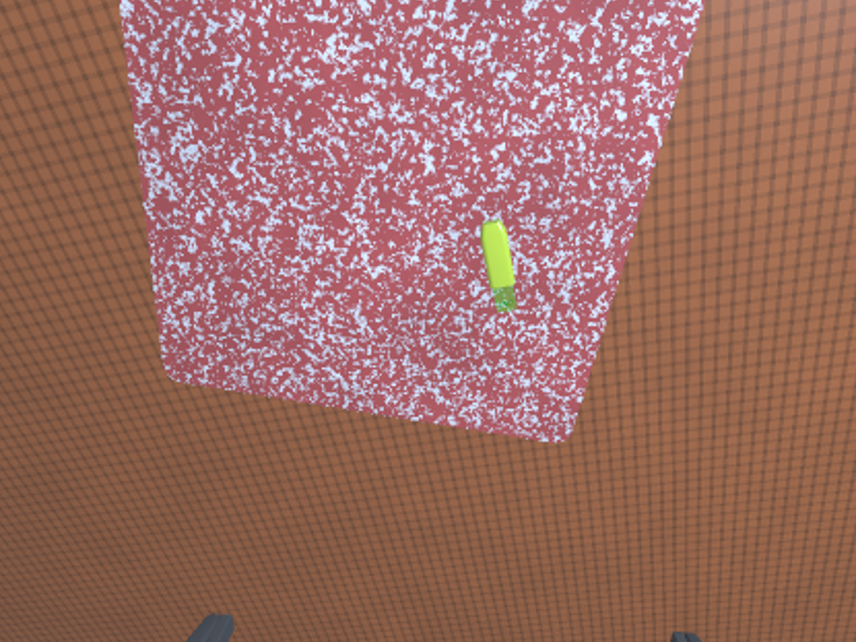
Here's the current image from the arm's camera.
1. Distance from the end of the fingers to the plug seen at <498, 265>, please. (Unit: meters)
Approximately 0.215 m.
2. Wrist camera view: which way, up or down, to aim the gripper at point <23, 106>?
Up.
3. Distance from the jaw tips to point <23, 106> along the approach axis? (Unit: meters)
Approximately 0.228 m.
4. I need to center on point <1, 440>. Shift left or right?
Left.
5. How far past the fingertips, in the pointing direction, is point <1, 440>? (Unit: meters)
Approximately 0.244 m.
